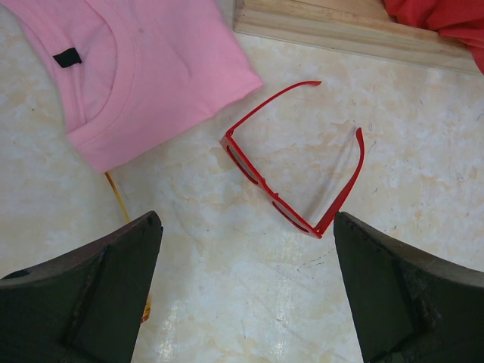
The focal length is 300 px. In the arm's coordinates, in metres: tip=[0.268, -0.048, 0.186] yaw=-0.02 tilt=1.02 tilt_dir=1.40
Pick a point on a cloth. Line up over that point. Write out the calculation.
Cloth: at (457, 19)
Spot straight below the gripper: (211, 221)
Gap right in the picture: about 0.257 m
Gap up in the picture: about 0.217 m
Picture right, in the arm's axes = (cos(yaw), sin(yaw)) = (cos(-0.02), sin(-0.02)) = (1.000, -0.020)
Picture up, in the arm's axes = (-sin(yaw), cos(yaw)) = (0.020, 1.000)
Move = gap right * picture right + gap up * picture up = 0.257 * (1.000, -0.020) + 0.217 * (0.020, 1.000) = (0.261, 0.212) m
Target = tip + move = (0.268, -0.048) + (0.261, 0.212) = (0.529, 0.164) m
Length of the move = sqrt(0.261^2 + 0.212^2) = 0.336 m
Lined up already (within 0.02 m)? 0.336 >= 0.02, so no
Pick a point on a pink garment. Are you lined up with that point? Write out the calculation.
Pink garment: at (163, 64)
Spot straight below the gripper: (211, 221)
Gap right in the picture: about -0.053 m
Gap up in the picture: about 0.154 m
Picture right, in the arm's axes = (cos(yaw), sin(yaw)) = (cos(-0.02), sin(-0.02)) = (1.000, -0.020)
Picture up, in the arm's axes = (-sin(yaw), cos(yaw)) = (0.020, 1.000)
Move = gap right * picture right + gap up * picture up = -0.053 * (1.000, -0.020) + 0.154 * (0.020, 1.000) = (-0.050, 0.155) m
Target = tip + move = (0.268, -0.048) + (-0.050, 0.155) = (0.218, 0.107) m
Length of the move = sqrt((-0.050)^2 + 0.155^2) = 0.163 m
Lined up (within 0.02 m)? 0.163 >= 0.02, so no
